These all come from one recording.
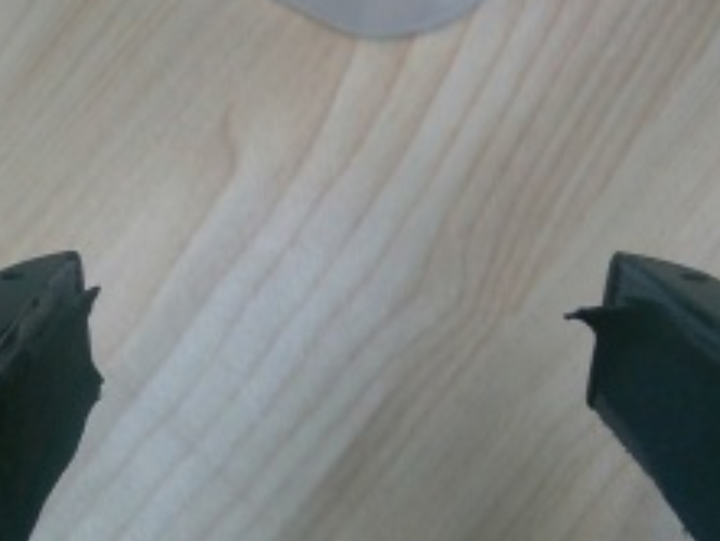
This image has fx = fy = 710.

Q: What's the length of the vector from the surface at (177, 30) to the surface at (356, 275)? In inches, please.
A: about 3.5 inches
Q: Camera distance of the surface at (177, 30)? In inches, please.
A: about 7.4 inches
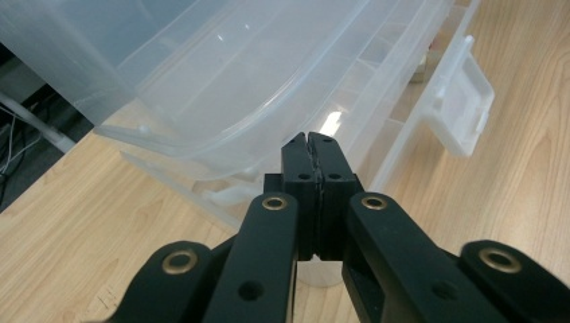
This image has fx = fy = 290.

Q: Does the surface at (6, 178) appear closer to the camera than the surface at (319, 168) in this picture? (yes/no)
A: no
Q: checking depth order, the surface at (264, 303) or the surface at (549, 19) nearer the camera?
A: the surface at (264, 303)
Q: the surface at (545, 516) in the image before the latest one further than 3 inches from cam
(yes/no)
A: yes
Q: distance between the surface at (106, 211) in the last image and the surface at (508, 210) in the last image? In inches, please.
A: about 14.7 inches
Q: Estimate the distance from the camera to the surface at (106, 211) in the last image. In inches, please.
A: about 12.1 inches
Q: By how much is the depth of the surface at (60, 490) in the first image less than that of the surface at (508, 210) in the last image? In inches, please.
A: 3.0 inches
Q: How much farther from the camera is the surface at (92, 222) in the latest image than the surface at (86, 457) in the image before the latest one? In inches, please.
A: 6.1 inches
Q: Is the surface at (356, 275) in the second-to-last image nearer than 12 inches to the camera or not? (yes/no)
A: yes
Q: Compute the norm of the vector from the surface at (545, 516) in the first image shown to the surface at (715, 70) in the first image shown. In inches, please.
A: about 3.9 inches
